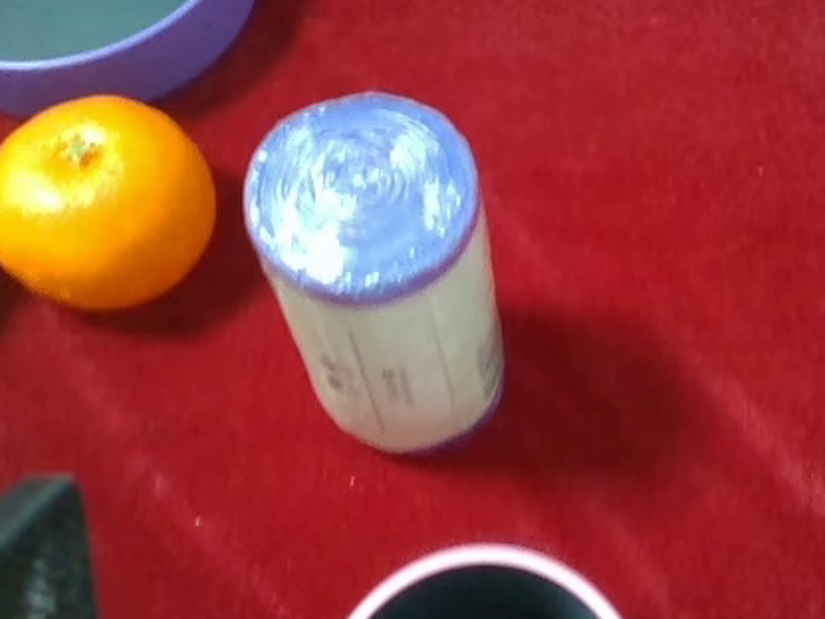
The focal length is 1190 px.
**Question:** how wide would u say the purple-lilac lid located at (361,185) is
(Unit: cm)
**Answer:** 6.0

